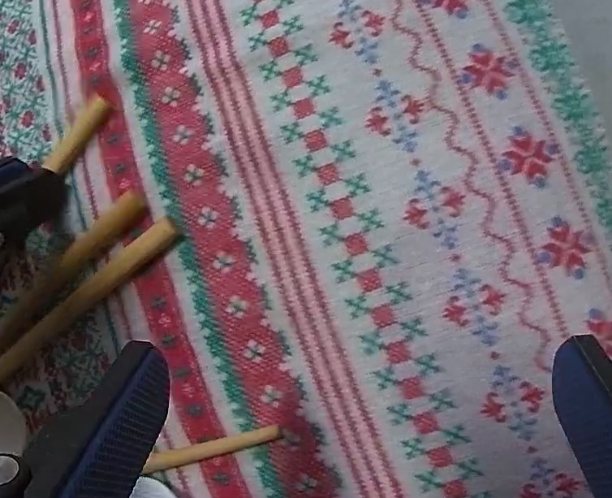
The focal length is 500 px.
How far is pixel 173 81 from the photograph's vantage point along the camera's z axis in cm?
18.8

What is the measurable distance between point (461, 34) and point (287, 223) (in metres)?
0.079

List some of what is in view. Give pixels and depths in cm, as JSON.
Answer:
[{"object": "lone chopstick", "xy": [218, 448], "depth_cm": 18.0}]

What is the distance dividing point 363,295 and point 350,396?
31 millimetres

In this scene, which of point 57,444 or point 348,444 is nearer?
point 57,444

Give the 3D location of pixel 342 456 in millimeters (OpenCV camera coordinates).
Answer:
(10, 64, 169)

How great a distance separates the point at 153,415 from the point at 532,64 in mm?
141

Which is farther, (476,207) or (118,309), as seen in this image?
(118,309)

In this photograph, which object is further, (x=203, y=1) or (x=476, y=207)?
(x=203, y=1)

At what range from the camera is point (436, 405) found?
0.162 metres

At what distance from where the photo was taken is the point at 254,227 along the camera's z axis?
179mm

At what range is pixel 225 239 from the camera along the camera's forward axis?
182 mm

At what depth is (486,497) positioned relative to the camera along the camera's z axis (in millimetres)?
156

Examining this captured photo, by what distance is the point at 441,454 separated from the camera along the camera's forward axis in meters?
0.161

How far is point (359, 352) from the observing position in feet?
0.553

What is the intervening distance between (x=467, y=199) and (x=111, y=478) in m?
0.120

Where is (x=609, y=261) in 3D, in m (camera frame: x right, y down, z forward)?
(0.087, 0.006, 0.151)

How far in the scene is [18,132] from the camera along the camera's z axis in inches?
8.19
